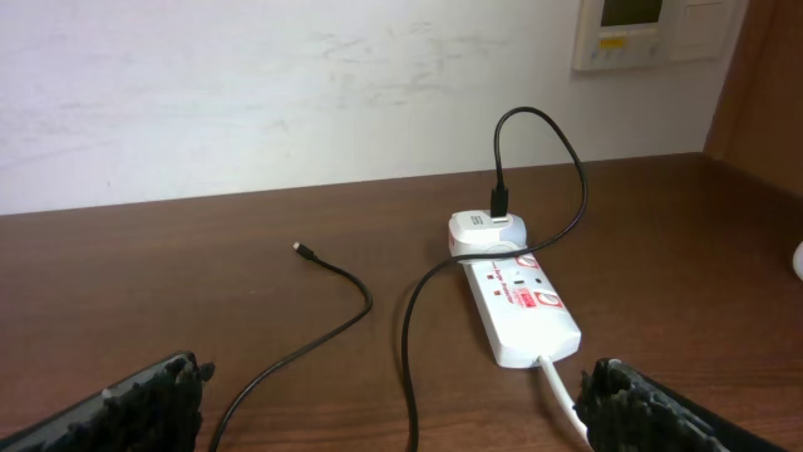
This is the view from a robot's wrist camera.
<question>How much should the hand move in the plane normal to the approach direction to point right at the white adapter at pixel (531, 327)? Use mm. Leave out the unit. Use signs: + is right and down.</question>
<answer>98, 124</answer>
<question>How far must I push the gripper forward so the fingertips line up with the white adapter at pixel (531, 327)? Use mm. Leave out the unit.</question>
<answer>173</answer>
